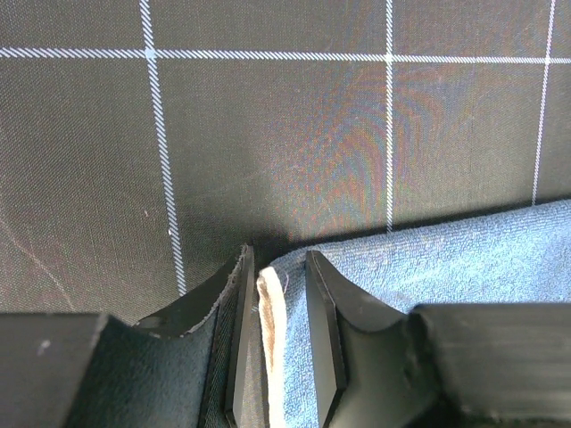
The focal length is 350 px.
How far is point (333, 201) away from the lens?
0.16 meters

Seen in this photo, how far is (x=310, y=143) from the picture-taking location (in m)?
0.15

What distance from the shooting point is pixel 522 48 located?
190 millimetres

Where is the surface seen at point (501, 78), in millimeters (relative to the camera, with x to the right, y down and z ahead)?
(117, -75, 188)

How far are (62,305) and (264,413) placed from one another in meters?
0.11

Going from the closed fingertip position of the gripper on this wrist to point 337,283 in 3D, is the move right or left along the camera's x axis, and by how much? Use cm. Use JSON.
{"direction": "right", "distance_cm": 1.8}

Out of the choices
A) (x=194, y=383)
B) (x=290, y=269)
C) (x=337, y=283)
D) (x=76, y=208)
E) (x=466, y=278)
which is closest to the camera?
(x=194, y=383)

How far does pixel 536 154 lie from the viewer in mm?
209

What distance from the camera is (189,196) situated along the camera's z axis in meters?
0.14

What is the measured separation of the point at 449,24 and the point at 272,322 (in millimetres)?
166

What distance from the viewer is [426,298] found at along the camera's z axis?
0.625 feet

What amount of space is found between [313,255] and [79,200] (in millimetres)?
88

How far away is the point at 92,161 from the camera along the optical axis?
12.6 centimetres

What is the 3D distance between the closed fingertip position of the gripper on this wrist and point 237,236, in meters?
0.02

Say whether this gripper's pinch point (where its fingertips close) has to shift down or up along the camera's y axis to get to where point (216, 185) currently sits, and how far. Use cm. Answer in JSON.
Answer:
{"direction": "up", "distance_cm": 3.1}

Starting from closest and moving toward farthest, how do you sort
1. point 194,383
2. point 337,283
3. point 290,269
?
point 194,383
point 337,283
point 290,269

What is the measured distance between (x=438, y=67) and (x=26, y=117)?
177 millimetres

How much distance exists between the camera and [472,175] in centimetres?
19.3

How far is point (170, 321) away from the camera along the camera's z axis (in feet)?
0.25

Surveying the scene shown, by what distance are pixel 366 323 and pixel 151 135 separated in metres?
0.10

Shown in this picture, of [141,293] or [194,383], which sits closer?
[194,383]

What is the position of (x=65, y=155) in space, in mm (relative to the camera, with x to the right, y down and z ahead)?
(-78, -21, 122)

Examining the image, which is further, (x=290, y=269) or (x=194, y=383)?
(x=290, y=269)

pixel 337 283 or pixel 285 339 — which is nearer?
pixel 337 283

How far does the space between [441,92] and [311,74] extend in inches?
2.84

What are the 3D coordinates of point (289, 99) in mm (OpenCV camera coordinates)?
(1, -49, 148)

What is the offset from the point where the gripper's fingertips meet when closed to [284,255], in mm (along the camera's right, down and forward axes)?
(2, 0, 9)
